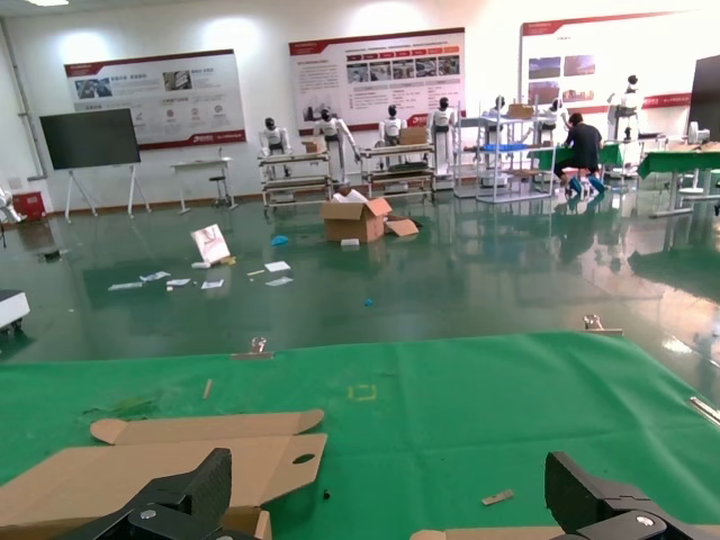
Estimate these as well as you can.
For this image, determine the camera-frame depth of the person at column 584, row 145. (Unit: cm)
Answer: Somewhere near 564.0cm.
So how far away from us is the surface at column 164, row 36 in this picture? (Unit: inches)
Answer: 249.9in, roughly.
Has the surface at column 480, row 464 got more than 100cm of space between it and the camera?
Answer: No
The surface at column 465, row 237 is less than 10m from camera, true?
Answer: Yes
